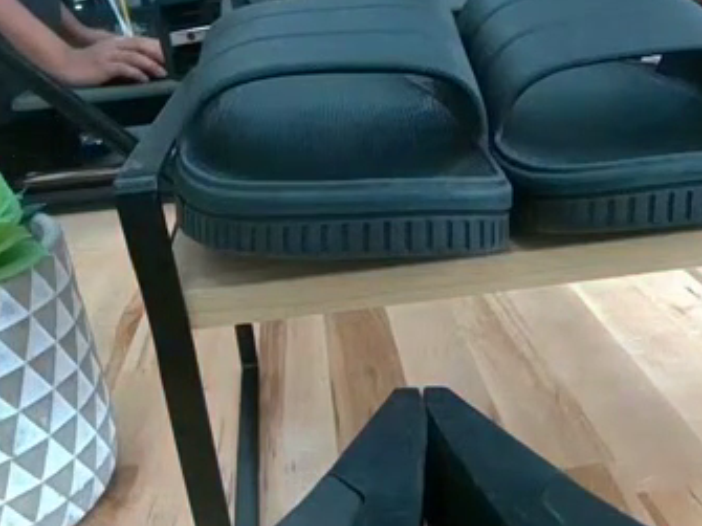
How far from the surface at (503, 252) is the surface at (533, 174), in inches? 1 in
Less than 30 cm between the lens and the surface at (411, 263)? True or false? true
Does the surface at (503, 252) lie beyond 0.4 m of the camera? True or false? false
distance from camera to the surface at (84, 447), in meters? 0.31 m
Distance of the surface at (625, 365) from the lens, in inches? 16 in
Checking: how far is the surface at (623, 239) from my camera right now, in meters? 0.19 m
